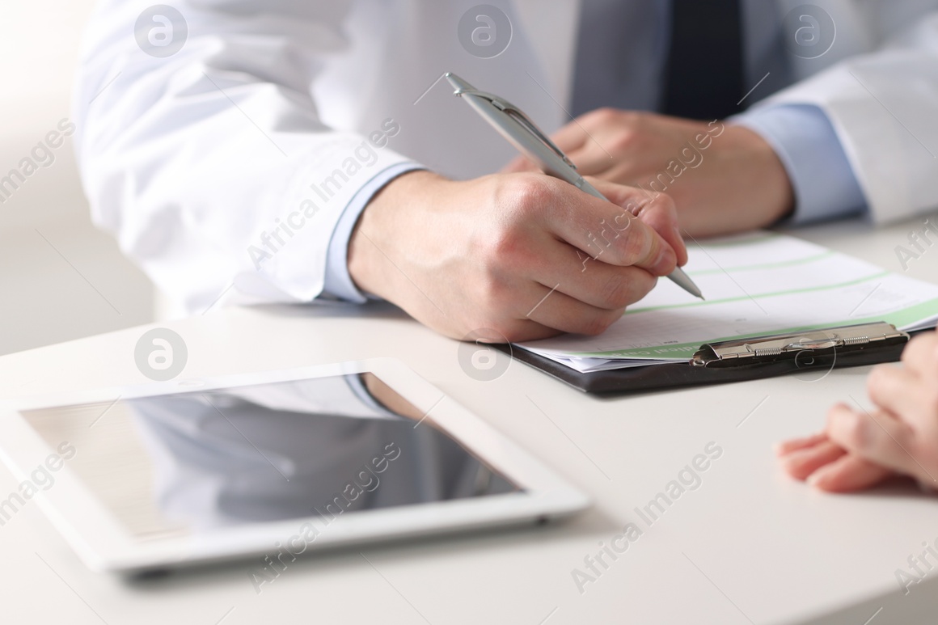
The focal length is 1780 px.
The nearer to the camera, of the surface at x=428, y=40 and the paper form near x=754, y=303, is the paper form near x=754, y=303.
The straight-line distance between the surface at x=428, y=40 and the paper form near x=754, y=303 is 42 centimetres.
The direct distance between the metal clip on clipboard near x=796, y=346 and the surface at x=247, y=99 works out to 36 centimetres.
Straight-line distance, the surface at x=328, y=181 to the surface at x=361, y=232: 4 centimetres.
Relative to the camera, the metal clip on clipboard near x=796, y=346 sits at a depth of 81 centimetres.
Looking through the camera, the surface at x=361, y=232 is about 90 centimetres away.
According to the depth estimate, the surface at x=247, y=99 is 99 centimetres from the camera.
